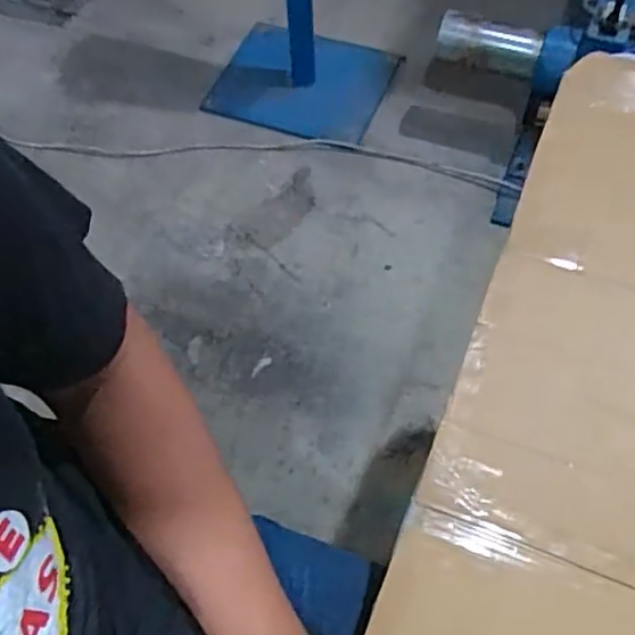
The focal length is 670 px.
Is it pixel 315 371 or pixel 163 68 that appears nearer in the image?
pixel 315 371

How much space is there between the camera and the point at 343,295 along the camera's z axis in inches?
60.06

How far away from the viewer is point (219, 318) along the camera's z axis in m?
1.524

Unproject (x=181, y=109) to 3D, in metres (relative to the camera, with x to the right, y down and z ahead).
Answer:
(-0.371, -0.565, 1.870)

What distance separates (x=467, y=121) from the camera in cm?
178.0

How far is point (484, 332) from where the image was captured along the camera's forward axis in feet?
2.019

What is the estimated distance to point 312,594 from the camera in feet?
1.782

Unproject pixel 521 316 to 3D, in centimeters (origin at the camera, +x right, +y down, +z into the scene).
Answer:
(19.3, 0.0, 63.5)

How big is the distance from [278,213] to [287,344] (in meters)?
0.374

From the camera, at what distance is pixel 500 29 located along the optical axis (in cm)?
154.4

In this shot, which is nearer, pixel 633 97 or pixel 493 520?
pixel 493 520

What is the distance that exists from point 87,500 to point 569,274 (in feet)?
1.581

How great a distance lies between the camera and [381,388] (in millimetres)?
1401

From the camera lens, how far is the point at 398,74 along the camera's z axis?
1.962m

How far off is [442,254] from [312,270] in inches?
11.82

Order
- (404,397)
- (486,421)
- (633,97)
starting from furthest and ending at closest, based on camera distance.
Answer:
(404,397)
(633,97)
(486,421)

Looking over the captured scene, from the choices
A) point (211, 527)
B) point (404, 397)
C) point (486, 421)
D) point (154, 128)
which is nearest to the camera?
point (211, 527)

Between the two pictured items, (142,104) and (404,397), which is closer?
(404,397)

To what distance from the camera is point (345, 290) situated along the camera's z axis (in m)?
1.535

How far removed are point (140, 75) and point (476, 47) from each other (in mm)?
930

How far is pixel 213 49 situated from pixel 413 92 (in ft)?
1.927

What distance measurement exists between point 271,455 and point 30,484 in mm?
1066

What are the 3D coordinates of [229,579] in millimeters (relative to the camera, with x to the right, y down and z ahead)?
(-58, 172, 432)
